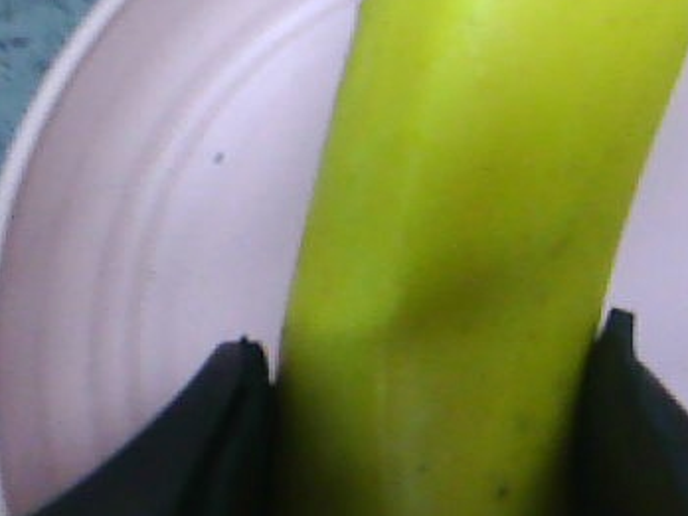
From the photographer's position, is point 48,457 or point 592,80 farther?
point 48,457

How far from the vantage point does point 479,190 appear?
0.101 metres

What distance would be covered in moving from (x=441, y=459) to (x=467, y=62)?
43mm

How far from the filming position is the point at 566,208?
103 mm

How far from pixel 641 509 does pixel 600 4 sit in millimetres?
52

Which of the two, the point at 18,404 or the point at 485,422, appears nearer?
the point at 485,422

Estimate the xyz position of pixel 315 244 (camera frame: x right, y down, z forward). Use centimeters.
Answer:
(-0.3, -0.2, 11.3)

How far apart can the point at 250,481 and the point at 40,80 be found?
0.126 metres

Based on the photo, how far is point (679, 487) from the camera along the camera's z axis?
87 mm

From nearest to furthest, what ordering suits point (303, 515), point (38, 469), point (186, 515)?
point (186, 515)
point (303, 515)
point (38, 469)

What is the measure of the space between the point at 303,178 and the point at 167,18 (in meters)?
0.040

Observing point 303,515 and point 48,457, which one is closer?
point 303,515

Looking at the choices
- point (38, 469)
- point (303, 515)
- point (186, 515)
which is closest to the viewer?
point (186, 515)

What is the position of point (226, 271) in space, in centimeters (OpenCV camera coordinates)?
(-2.3, 0.3, 19.5)

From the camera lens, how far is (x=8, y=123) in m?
0.205

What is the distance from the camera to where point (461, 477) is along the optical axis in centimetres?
10.8

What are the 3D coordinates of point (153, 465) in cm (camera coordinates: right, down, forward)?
(-1.7, 1.9, 9.3)

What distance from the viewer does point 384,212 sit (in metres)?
0.104

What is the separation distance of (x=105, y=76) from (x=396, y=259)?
0.099m

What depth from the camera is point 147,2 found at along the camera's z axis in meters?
0.182

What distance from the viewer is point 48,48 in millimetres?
208

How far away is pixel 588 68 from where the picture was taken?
0.324ft
